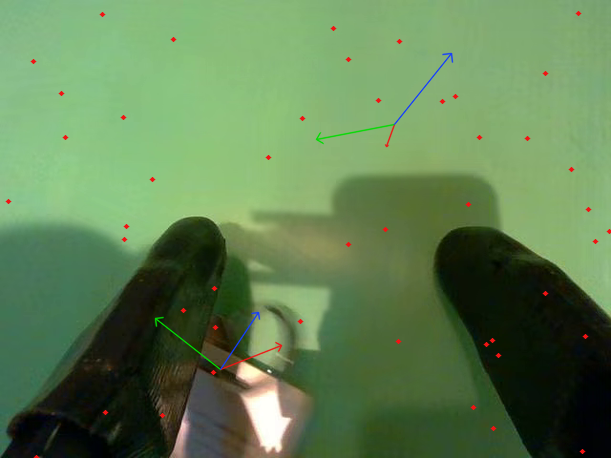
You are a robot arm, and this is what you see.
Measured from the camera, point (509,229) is 102 mm away.
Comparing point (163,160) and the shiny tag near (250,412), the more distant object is point (163,160).
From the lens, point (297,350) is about 105 mm away.
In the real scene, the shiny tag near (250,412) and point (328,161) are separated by 72 mm, point to point.
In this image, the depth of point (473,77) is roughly 115 mm.
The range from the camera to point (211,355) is 101 mm.
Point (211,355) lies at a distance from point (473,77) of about 109 mm.
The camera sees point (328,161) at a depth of 117 mm.
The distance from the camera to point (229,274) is 113 mm.
